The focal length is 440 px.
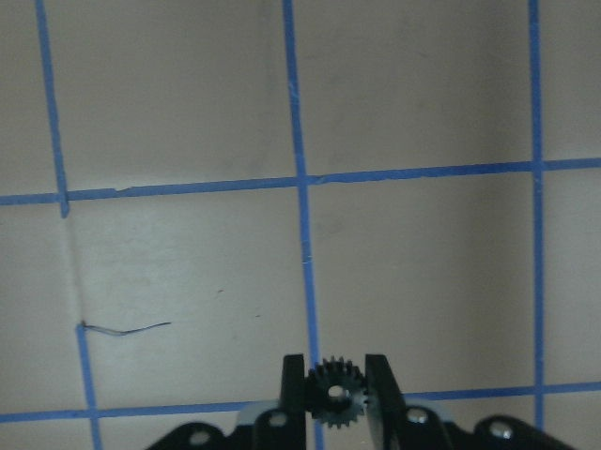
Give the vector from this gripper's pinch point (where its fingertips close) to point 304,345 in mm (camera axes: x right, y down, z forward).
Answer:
(-9, 71, 307)

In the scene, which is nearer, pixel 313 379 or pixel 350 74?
pixel 313 379

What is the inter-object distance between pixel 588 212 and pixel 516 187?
80 millimetres

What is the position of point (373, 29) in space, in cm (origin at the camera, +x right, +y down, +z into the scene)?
(6.9, -19.2, 42.8)

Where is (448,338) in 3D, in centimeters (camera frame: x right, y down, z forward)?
(15.5, 12.1, 46.4)

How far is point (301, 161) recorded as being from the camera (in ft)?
1.46

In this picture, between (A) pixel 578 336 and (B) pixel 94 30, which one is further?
(A) pixel 578 336

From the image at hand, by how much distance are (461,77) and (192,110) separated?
0.27 meters

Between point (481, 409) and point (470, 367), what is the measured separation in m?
0.05

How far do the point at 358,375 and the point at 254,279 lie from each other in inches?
12.85

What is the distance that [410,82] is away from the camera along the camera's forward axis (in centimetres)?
43.3

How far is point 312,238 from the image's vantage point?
45.3cm

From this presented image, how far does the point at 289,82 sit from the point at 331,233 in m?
0.16

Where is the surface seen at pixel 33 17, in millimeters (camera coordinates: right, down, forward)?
(-267, -206, 429)

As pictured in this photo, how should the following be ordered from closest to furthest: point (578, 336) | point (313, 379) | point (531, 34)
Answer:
point (313, 379) < point (531, 34) < point (578, 336)

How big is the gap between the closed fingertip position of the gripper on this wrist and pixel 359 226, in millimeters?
300

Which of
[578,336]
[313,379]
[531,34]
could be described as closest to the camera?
[313,379]

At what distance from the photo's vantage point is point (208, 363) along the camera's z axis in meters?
0.47

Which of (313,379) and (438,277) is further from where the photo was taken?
(438,277)

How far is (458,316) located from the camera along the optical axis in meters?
0.46

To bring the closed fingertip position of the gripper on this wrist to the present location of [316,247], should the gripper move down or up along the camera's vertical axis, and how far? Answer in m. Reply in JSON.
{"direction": "up", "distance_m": 0.035}

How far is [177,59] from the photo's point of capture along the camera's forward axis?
433 millimetres

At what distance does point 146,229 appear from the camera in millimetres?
453

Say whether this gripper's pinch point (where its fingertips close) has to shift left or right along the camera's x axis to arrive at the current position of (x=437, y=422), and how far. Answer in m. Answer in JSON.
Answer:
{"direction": "right", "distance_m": 0.022}

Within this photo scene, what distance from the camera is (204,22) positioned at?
16.86 inches

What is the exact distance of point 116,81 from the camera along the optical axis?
1.429 ft

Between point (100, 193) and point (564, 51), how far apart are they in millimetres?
488
